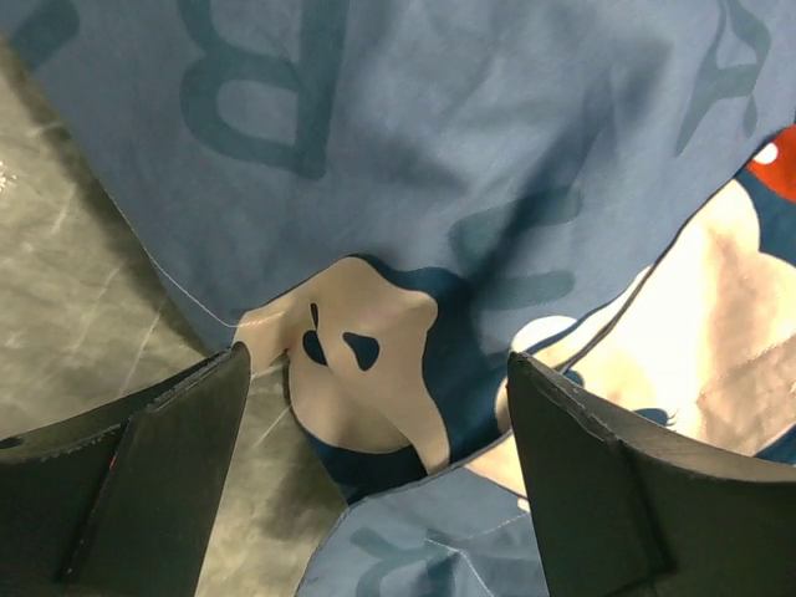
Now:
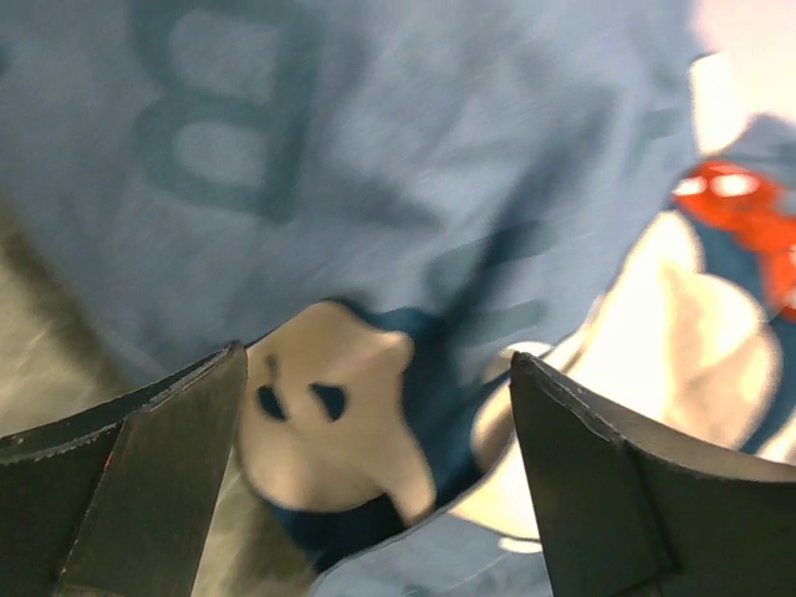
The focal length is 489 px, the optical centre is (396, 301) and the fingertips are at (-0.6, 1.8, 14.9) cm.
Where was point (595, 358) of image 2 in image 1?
[626, 334]
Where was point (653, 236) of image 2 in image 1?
[713, 208]
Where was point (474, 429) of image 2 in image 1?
[495, 395]
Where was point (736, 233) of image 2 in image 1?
out of view
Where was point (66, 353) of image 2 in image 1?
[137, 288]
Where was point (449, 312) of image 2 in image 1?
[476, 275]
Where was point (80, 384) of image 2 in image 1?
[149, 316]
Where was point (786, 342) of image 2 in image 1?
out of view
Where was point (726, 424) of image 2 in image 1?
[771, 416]
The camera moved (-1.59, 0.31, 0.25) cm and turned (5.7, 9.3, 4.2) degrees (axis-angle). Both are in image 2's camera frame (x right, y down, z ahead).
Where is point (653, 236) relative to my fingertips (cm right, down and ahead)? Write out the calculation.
Same point in image 1: (713, 208)
Lens distortion: small
Without the rotation = (713, 208) rotated by (-5.7, -9.3, -4.2) degrees = (602, 245)
Parallax in x = 602 - 653 = -51 px
Pixels from centre = 602 - 396 = 206 px
Depth = (focal length × move right - pixels from centre × move ahead) / parallax = (489 × (-1.59) - 206 × 0.25) / (-51) = (-777.51 - 51.5) / (-51) = -829.01 / (-51) = 16.3 cm
Right of the camera = (x - centre x) × depth / focal length = (653 - 396) × 16.3 / 489 = 8.6 cm
Down from the camera = (y - centre y) × depth / focal length = (236 - 301) × 16.3 / 489 = -2.2 cm
Offset = (right, down, depth) - fingertips = (8.6, -2.2, 16.3) - (-0.6, 1.8, 14.9) = (9.2, -4.0, 1.4) cm
Between the fingers? no
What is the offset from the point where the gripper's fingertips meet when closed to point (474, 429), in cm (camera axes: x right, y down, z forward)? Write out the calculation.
Same point in image 1: (495, 395)
Lens distortion: small
Without the rotation = (495, 395) rotated by (-5.7, -9.3, -4.2) degrees = (424, 439)
Parallax in x = 424 - 474 = -50 px
Pixels from centre = 424 - 396 = 28 px
Depth = (focal length × move right - pixels from centre × move ahead) / parallax = (489 × (-1.59) - 28 × 0.25) / (-50) = (-777.51 - 7) / (-50) = -784.51 / (-50) = 15.7 cm
Right of the camera = (x - centre x) × depth / focal length = (474 - 396) × 15.7 / 489 = 2.5 cm
Down from the camera = (y - centre y) × depth / focal length = (429 - 301) × 15.7 / 489 = 4.1 cm
Offset = (right, down, depth) - fingertips = (2.5, 4.1, 15.7) - (-0.6, 1.8, 14.9) = (3.1, 2.3, 0.8) cm
Between the fingers? no
